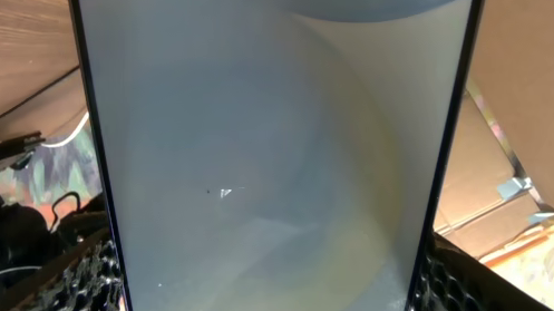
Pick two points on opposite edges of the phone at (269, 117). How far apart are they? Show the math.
Physical size ~ 7.3 cm
Edge pixels: (91, 117), (456, 117)
Apparent size = 456 - 91 = 365 px
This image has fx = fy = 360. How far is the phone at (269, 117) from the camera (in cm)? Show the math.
Depth = focal length * physical size / apparent size = 360 * 7.3 / 365 = 7.2 cm
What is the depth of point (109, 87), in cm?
7.1
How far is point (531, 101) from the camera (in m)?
0.64
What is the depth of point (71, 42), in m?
0.39
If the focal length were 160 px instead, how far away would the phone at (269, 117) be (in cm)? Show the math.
Depth = focal length * physical size / apparent size = 160 * 7.3 / 365 = 3.2 cm
